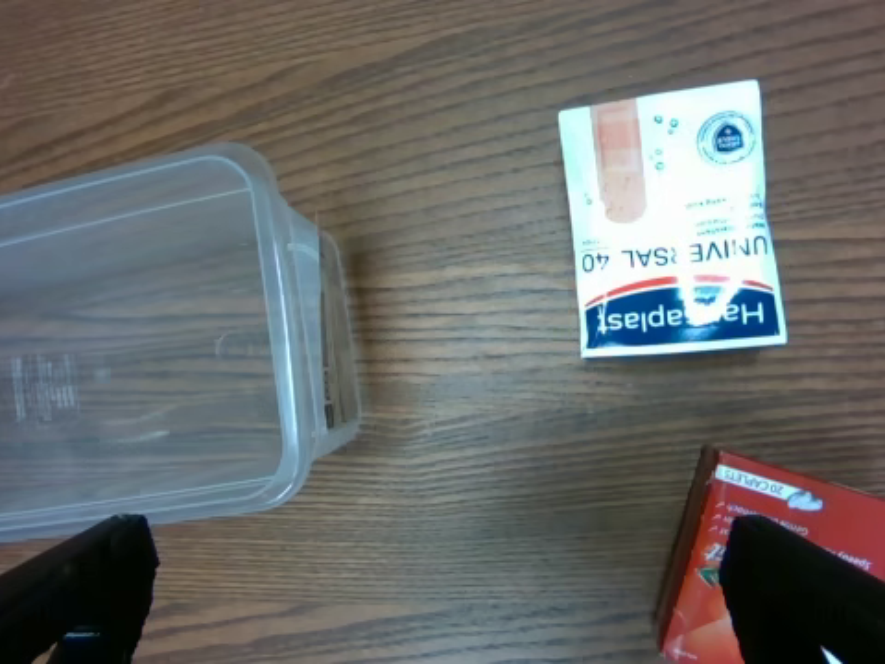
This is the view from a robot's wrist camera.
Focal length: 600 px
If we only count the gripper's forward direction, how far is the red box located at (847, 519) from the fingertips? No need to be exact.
10 cm
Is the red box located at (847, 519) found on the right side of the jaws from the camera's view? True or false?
true
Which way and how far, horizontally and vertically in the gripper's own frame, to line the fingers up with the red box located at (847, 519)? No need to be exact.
right by 16 cm, down by 9 cm
